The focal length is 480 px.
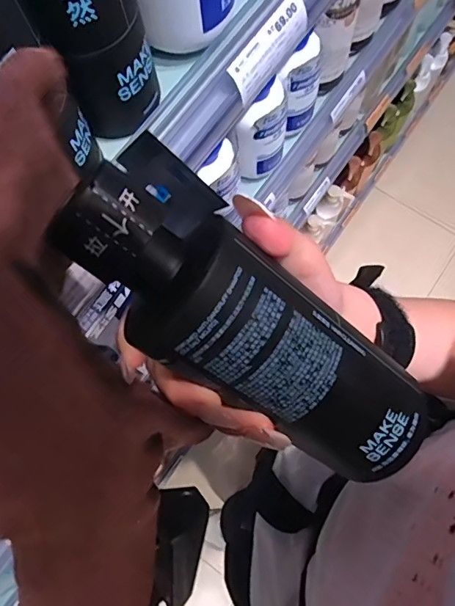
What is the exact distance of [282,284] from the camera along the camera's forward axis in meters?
0.192

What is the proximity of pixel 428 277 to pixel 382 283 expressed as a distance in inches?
6.39

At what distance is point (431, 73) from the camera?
1.233 meters

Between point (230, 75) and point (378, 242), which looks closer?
point (230, 75)

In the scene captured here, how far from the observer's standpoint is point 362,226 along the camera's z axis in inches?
66.19

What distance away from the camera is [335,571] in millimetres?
312

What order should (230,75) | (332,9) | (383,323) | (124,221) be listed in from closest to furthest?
(124,221), (383,323), (230,75), (332,9)

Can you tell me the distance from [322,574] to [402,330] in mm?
177

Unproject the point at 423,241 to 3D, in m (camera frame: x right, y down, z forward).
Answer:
(0.662, -0.210, 1.616)

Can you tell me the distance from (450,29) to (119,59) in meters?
1.207

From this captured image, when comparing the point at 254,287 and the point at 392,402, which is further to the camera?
the point at 392,402

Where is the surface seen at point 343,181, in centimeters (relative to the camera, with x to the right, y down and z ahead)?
(26.6, -28.0, 110.0)

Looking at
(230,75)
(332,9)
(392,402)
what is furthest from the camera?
(332,9)

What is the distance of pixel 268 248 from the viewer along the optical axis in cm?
19.5

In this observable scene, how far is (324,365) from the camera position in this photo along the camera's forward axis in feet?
0.644

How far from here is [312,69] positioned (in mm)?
537

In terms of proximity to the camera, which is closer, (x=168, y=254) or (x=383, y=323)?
(x=168, y=254)

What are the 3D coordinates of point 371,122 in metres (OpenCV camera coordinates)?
(0.317, -0.398, 1.050)

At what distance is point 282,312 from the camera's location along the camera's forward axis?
186 mm

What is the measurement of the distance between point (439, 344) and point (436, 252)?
4.664 feet

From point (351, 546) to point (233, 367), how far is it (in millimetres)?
204

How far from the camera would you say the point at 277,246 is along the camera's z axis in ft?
0.638

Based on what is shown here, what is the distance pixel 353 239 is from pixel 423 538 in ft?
5.187
